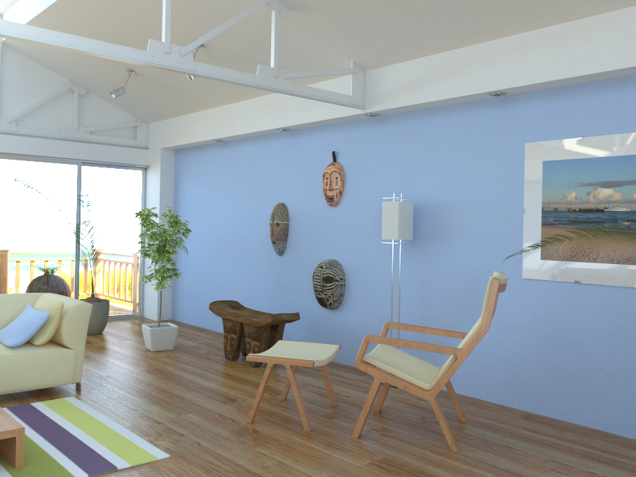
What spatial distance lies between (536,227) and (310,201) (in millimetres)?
2375

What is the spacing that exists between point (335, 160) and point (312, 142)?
396 mm

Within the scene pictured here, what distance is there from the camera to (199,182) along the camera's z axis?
7551 millimetres

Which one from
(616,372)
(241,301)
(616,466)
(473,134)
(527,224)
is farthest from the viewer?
(241,301)

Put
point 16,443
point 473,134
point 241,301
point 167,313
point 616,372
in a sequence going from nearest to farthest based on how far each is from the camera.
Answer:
point 16,443, point 616,372, point 473,134, point 241,301, point 167,313

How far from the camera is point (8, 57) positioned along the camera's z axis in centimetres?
702

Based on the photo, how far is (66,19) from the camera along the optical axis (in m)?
5.92

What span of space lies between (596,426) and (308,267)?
292 centimetres

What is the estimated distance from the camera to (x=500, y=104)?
445 centimetres

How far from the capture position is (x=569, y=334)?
13.4 feet

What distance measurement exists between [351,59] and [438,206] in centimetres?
140

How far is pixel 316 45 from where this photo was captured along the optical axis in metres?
5.01

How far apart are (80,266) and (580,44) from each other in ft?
20.2

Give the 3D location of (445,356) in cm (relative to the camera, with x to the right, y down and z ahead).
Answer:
(98, 91, 481)

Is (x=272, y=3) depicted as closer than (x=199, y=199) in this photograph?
Yes

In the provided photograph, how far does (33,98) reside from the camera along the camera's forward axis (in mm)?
7210

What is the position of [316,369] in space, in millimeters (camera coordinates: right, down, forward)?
(-10, 1137, 5417)

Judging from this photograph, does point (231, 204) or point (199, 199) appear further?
point (199, 199)

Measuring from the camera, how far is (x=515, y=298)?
14.3 feet

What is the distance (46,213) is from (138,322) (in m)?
1.72

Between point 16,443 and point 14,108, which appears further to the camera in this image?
point 14,108

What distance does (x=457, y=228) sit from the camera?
4730 mm

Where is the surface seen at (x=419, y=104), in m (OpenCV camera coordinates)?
(0.78, -1.04, 4.77)
